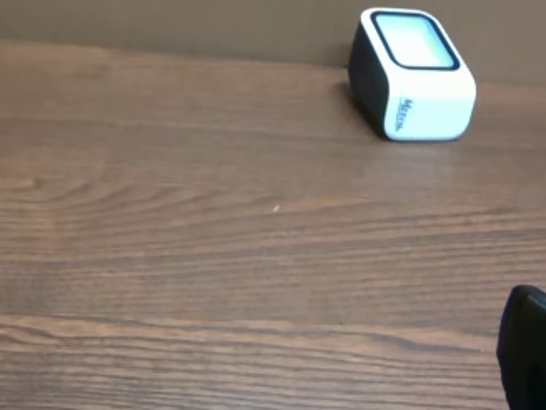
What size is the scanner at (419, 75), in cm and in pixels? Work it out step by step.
Physical span ≈ 11.6 cm
Edges: (348, 72), (473, 79)
Span in the image = sqrt((473 - 348)^2 + (79 - 72)^2) = 125 px
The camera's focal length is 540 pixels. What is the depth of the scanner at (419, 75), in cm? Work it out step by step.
Distance = focal length * physical span / span in the image = 540 * 11.6 / 125 = 50.1 cm
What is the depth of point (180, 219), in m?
0.374
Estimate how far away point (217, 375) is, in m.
0.273
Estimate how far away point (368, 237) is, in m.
0.378
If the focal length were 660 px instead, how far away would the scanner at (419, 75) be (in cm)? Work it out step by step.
Distance = focal length * physical span / span in the image = 660 * 11.6 / 125 = 61.2 cm
